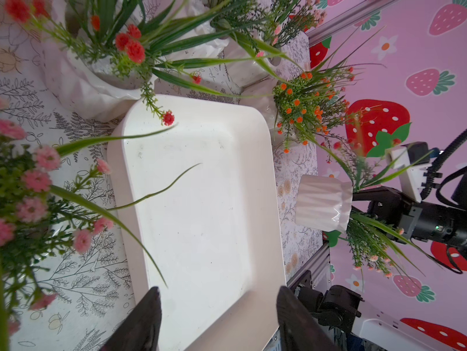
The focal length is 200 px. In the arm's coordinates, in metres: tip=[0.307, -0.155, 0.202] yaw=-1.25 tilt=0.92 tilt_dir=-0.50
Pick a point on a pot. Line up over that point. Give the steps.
Pot: at (325, 198)
Spot straight below the gripper: (110, 241)
Error right in the image ≈ 0.282 m
Error up in the image ≈ 0.049 m
Image right, in the arm's axes = (cos(yaw), sin(yaw)) = (cos(-1.25), sin(-1.25)) = (0.315, -0.949)
Image up, in the arm's axes = (-sin(yaw), cos(yaw)) = (0.949, 0.315)
Move = error right * image right + error up * image up = 0.282 * (0.315, -0.949) + 0.049 * (0.949, 0.315) = (0.135, -0.252) m
New position = tip + move = (0.307, -0.155) + (0.135, -0.252) = (0.442, -0.407) m
Length of the move = sqrt(0.135^2 + (-0.252)^2) = 0.286 m
Lined up before the move (within 0.02 m)? 0.286 >= 0.02, so no
